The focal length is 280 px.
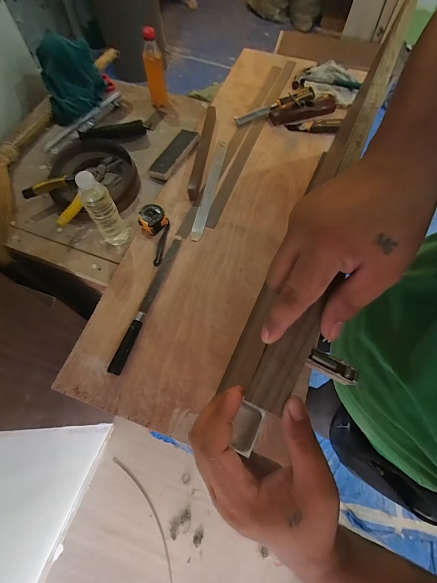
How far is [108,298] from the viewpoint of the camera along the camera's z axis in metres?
0.589

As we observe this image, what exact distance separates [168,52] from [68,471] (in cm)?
289.8

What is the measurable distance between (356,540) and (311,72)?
1.105m

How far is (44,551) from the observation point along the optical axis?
1000 millimetres

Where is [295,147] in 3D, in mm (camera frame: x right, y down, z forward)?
(212, -398, 768)

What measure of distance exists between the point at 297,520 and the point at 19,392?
0.601 metres

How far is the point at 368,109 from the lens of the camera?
0.348 metres

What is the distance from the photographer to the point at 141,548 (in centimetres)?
99.8

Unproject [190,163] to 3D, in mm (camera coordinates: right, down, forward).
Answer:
(-73, -335, 726)

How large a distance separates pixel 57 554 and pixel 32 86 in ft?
5.185

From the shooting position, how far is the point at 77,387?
519 mm

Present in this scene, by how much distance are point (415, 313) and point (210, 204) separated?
539mm

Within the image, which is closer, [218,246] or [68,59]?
[218,246]

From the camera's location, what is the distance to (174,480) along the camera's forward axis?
3.570 feet

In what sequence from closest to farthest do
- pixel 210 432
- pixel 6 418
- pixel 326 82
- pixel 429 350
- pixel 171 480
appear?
pixel 210 432 → pixel 429 350 → pixel 6 418 → pixel 326 82 → pixel 171 480

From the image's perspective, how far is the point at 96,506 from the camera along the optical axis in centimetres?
104.4

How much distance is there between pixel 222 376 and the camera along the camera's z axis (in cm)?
52.6

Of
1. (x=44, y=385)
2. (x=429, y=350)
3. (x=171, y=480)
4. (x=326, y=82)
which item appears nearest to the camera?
(x=429, y=350)

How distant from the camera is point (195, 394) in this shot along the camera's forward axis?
513 mm

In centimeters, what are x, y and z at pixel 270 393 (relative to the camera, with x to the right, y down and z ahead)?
(3.9, 7.8, 21.0)

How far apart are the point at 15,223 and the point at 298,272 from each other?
75.5 cm

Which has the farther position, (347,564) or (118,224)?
(118,224)

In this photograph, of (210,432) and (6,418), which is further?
(6,418)
